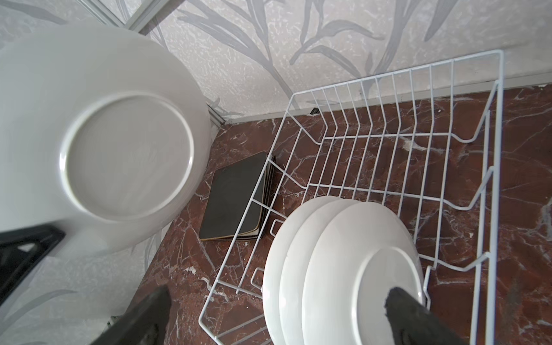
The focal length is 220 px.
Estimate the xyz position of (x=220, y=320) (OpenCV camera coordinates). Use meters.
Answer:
(-0.117, 0.292, 0.459)

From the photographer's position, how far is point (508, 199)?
295 mm

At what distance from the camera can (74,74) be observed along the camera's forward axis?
0.149 metres

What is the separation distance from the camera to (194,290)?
1.782ft

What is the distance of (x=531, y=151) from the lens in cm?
30.5

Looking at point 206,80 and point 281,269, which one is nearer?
point 281,269

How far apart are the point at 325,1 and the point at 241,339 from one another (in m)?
0.594

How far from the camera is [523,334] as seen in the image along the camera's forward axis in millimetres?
238

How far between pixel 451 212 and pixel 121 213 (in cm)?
41.9

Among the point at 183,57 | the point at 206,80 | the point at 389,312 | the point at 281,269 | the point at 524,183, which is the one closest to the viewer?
the point at 389,312

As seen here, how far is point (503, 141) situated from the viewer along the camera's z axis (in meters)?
0.327

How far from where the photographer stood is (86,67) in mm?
153

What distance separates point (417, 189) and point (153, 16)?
2.225 ft

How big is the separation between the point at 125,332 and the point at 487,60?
560 millimetres

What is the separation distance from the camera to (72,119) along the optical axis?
0.155 meters

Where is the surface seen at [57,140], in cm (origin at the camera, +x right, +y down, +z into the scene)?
(-15.3, -2.1, 15.2)

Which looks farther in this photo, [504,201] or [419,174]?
[419,174]

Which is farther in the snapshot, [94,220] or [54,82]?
[94,220]

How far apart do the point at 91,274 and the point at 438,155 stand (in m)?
0.921

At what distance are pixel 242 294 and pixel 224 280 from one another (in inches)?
2.66

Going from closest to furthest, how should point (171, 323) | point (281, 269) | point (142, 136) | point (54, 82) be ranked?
point (54, 82), point (142, 136), point (281, 269), point (171, 323)

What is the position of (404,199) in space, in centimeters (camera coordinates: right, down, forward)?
(21.5, 4.2, 36.7)

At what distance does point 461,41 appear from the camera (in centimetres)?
36.8
